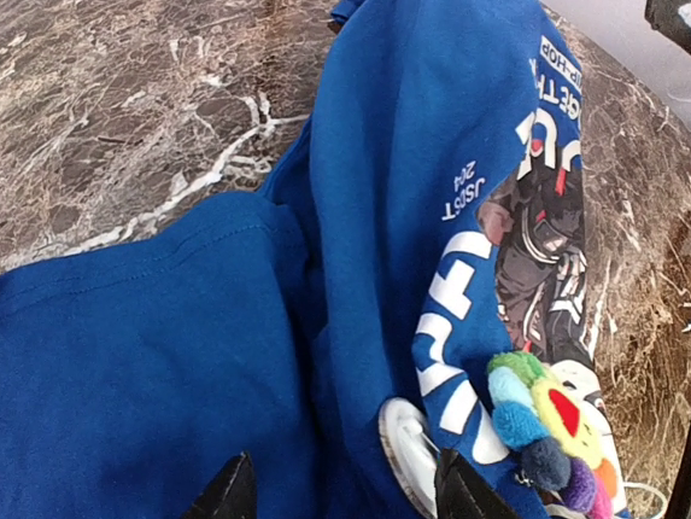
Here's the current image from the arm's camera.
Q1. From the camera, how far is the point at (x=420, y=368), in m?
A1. 0.130 meters

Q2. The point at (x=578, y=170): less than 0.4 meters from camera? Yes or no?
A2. yes

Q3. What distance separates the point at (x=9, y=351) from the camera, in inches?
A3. 5.0 inches

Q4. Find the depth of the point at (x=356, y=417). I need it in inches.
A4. 4.7 inches

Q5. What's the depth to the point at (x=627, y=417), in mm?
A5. 189 millimeters

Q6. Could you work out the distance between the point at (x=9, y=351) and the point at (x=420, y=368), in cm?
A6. 16.0 centimeters

